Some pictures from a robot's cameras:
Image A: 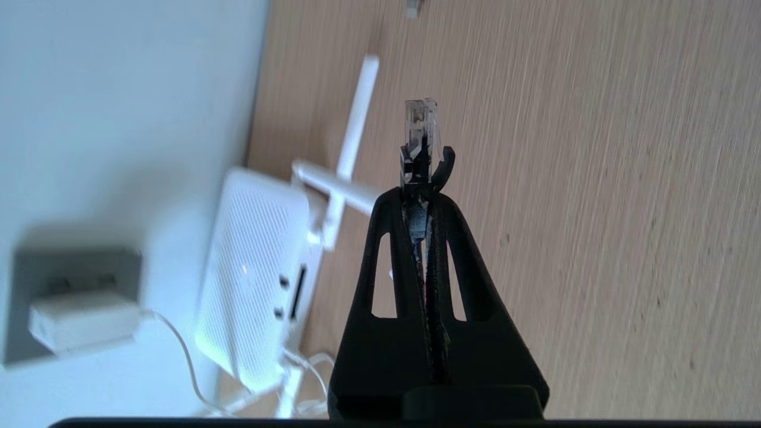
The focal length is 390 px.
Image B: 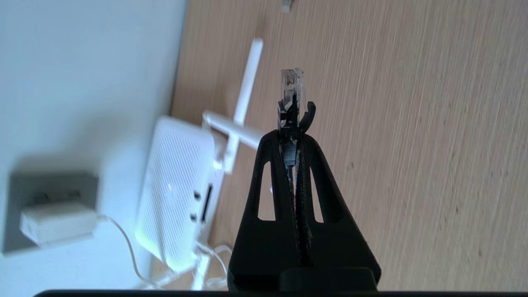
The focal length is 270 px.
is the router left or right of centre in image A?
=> left
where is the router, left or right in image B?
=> left
